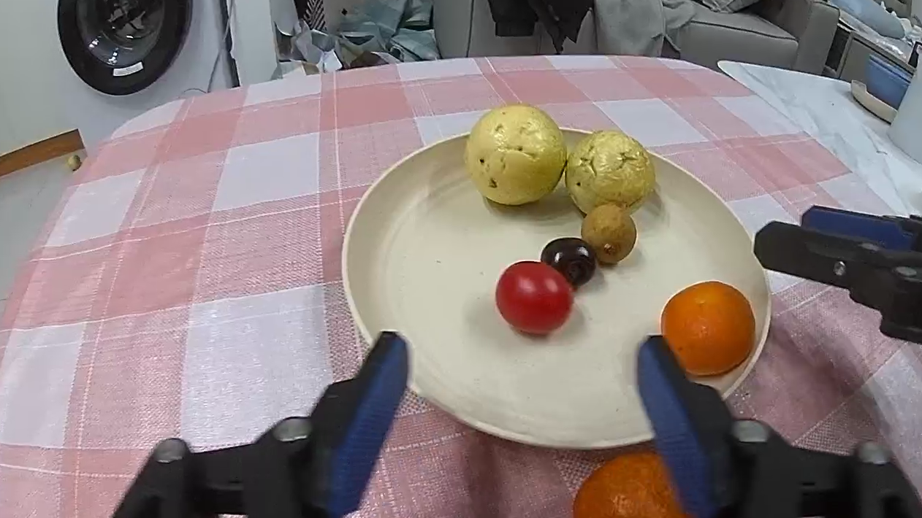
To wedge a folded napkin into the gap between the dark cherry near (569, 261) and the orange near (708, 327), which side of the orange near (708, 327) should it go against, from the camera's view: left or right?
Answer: left
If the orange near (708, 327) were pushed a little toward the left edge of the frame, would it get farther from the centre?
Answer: no
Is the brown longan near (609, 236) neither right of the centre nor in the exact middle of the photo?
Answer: no
